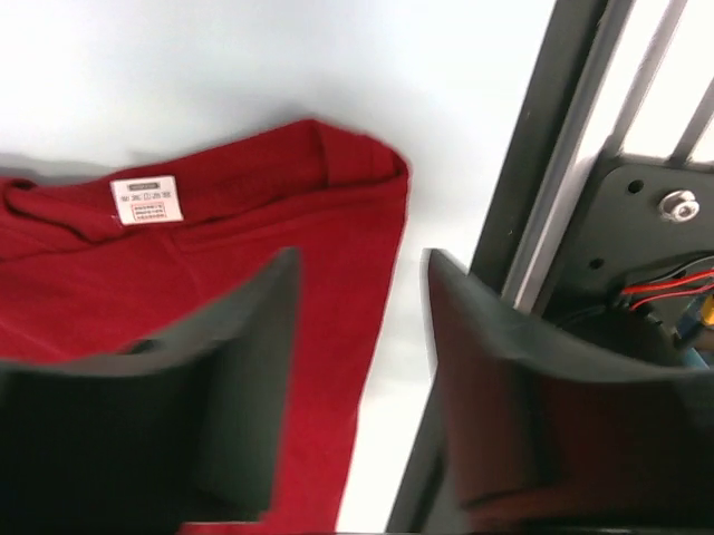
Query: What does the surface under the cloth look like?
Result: It is a plain, smooth white surface.
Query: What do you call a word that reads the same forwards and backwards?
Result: A palindrome
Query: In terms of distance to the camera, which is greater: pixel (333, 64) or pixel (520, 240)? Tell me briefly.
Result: I'd go with pixel (520, 240).
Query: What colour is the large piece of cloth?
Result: The cloth is deep red.
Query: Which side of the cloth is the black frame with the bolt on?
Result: To the right of it
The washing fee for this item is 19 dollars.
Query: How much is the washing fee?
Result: 19 dollars
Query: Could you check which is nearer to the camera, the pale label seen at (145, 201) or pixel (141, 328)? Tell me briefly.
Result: The pale label seen at (145, 201), by the look of it.
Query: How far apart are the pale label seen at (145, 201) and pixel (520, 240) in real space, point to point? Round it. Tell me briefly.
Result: The distance is about 0.21 m.
